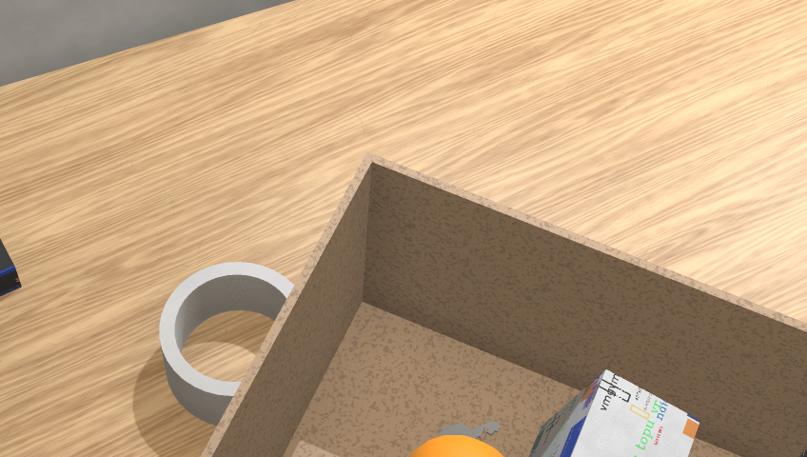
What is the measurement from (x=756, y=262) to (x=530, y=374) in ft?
0.616

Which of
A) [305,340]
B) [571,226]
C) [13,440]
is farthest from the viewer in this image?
[571,226]

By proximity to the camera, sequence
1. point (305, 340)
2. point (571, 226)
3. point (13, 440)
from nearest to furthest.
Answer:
point (305, 340)
point (13, 440)
point (571, 226)

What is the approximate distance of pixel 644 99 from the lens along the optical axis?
3.584ft

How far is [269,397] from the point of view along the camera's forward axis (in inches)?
32.33

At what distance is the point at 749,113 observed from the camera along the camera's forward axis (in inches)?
42.96

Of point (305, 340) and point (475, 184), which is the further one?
point (475, 184)

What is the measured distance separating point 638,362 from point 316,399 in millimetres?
207

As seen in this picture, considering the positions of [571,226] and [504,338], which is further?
[571,226]

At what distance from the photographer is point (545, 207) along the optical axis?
1.037 meters

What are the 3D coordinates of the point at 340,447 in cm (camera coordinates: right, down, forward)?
(-4.0, 13.9, 92.9)

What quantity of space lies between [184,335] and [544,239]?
263 millimetres

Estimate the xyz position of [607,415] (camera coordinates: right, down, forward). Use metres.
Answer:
(0.115, 0.106, 0.826)

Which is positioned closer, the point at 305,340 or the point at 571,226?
the point at 305,340

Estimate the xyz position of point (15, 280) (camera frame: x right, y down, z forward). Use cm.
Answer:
(-25.7, 3.4, 96.8)

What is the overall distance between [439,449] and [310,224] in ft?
0.767

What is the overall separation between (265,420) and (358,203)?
135mm

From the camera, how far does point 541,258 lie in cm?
85.1

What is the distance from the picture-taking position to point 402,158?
105.2cm

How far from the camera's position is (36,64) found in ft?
3.481

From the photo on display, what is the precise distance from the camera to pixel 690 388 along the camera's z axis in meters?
0.900

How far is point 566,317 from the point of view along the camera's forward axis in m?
0.893

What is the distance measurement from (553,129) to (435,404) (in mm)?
241
